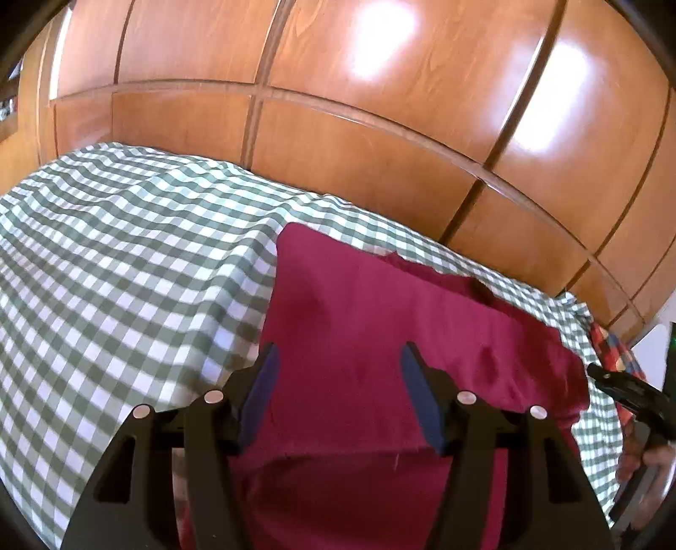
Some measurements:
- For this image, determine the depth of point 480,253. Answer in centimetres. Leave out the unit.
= 46.1
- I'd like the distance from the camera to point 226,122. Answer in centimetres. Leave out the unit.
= 35.9
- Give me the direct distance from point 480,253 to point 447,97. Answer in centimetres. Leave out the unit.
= 30.0
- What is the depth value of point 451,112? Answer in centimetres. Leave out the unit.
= 30.7
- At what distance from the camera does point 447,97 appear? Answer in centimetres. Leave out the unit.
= 29.2
